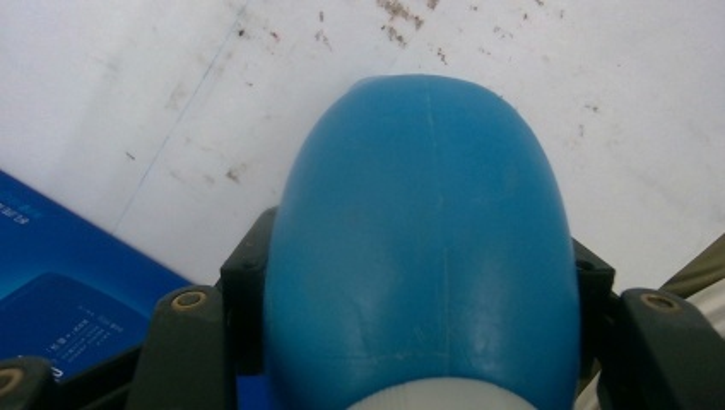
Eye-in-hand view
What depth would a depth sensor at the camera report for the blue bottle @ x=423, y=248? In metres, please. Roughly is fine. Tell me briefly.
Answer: The blue bottle @ x=423, y=248 sits about 0.07 m away.
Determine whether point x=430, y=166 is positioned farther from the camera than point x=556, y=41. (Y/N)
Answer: N.
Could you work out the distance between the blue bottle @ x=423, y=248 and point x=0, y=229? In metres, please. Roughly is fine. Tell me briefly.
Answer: Somewhere around 0.22 m.
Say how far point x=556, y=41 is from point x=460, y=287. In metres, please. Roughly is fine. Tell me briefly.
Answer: Looks like 0.19 m.
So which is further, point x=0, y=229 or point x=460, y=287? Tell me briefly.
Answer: Point x=0, y=229 is farther.
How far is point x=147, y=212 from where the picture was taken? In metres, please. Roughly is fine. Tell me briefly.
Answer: Point x=147, y=212 sits about 0.22 m away.
